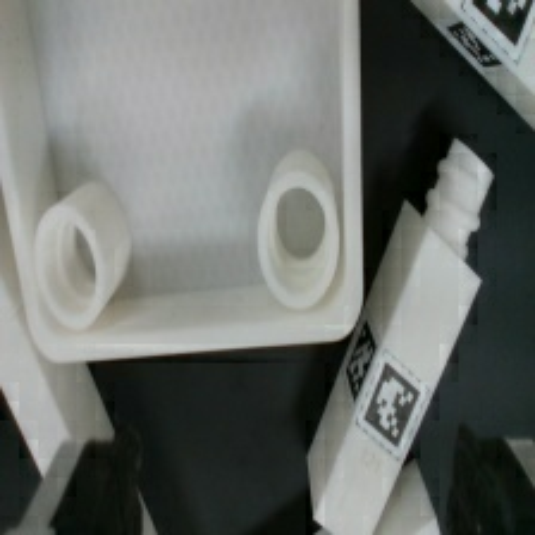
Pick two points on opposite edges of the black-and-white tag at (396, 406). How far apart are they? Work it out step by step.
True size ~ 2.9 cm
Edges: (363, 393), (421, 416)
Size in the image = sqrt((421 - 363)**2 + (416 - 393)**2) = 62 px
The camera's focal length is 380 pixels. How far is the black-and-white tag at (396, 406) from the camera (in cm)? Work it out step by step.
Distance = focal length * true size / size in the image = 380 * 2.9 / 62 = 17.8 cm
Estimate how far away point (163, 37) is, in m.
0.177
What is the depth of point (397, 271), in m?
0.185
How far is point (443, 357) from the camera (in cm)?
18.1
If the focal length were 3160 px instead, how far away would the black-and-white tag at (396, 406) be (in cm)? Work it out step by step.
Distance = focal length * true size / size in the image = 3160 * 2.9 / 62 = 147.8 cm
